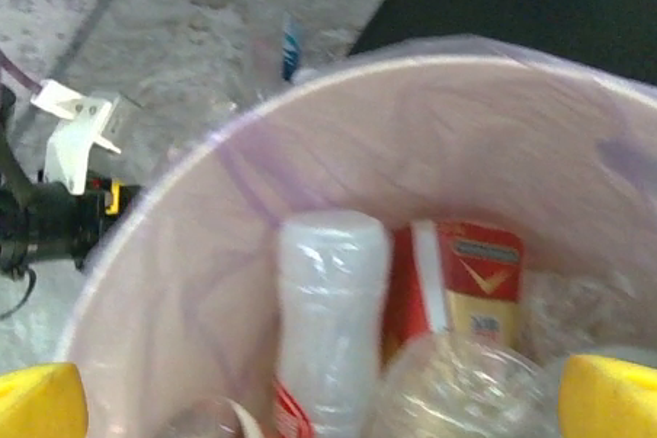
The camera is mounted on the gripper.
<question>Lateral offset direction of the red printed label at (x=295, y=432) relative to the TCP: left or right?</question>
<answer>I'm going with left.</answer>
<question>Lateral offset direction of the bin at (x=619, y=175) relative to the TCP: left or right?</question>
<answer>I'm going with right.</answer>
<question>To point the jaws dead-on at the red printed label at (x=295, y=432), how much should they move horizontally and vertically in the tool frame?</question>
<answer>Shift 1.0 cm to the left and 15.4 cm down.</answer>
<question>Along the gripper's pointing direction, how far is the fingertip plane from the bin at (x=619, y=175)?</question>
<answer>Roughly 12.2 cm.</answer>
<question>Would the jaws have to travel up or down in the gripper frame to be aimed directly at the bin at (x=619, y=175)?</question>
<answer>In the end effector's frame, pointing straight at the bin at (x=619, y=175) requires the gripper to move down.</answer>
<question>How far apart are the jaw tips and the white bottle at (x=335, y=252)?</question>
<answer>About 16.6 cm.</answer>
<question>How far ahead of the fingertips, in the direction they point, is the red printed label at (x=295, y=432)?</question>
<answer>About 12.0 cm along the axis.</answer>
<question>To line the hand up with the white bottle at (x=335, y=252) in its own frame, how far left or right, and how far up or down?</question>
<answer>To center the white bottle at (x=335, y=252) on the tool axis, the gripper moves 0.8 cm to the right and 7.1 cm down.</answer>
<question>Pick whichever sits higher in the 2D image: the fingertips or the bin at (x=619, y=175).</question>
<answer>The bin at (x=619, y=175) is higher in the 2D image.</answer>
